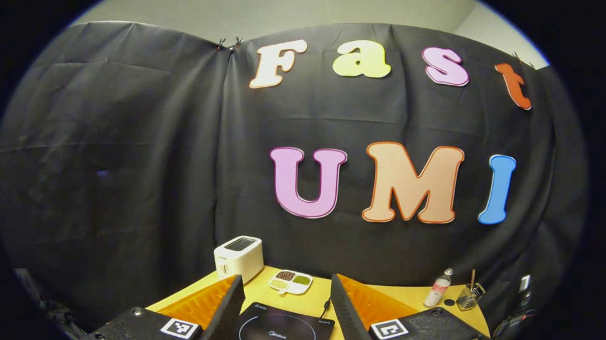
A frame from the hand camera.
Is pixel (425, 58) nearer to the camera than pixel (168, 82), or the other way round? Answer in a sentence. Between pixel (168, 82) and pixel (425, 58), the one closer to the camera is pixel (425, 58).
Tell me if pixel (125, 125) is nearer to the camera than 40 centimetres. No
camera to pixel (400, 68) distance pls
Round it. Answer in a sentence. Pixel (400, 68) appears at a camera distance of 64 centimetres.
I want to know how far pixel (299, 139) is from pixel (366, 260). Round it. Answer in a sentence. Measured point to point, pixel (299, 139) and pixel (366, 260) are 59 centimetres apart.
